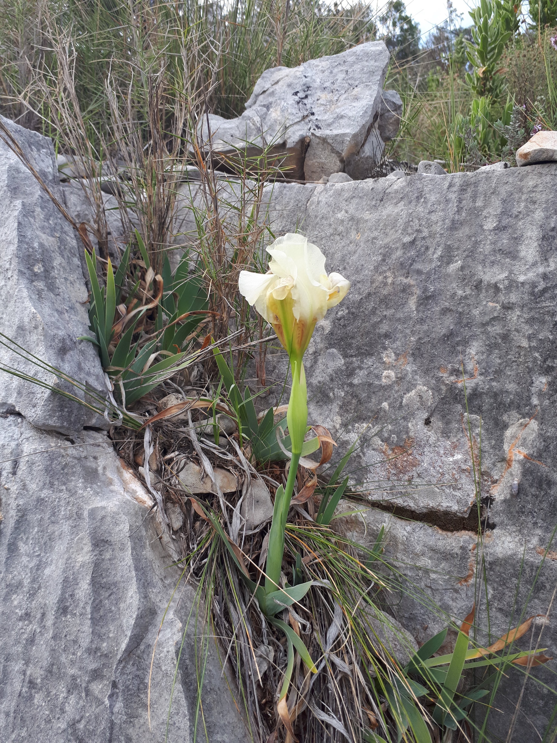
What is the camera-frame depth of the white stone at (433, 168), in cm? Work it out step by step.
Edge pixels: (417, 170), (447, 172)
Real size parallel to the image plane ≈ 3.5 cm
Apparent size = √((447 - 417)² + (172 - 170)²) = 30 px
Focal length ≈ 570 px
Distance from the camera = focal length × real size / apparent size = 570 × 3.5 / 30 = 66.5 cm
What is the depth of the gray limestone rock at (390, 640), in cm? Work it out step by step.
Edge pixels: (363, 611), (416, 652)
Real size parallel to the image plane ≈ 5.5 cm
Apparent size = √((416 - 363)² + (652 - 611)²) = 67 px
Distance from the camera = focal length × real size / apparent size = 570 × 5.5 / 67 = 46.8 cm
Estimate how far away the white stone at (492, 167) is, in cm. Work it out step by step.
Edge pixels: (477, 169), (510, 165)
Real size parallel to the image plane ≈ 3.1 cm
Apparent size = √((510 - 477)² + (169 - 165)²) = 33 px
Distance from the camera = focal length × real size / apparent size = 570 × 3.1 / 33 = 53.5 cm
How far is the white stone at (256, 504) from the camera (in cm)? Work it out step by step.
Edge pixels: (255, 478), (255, 528)
Real size parallel to the image plane ≈ 4.4 cm
Apparent size = 528 - 478 = 50 px
Distance from the camera = focal length × real size / apparent size = 570 × 4.4 / 50 = 50.2 cm
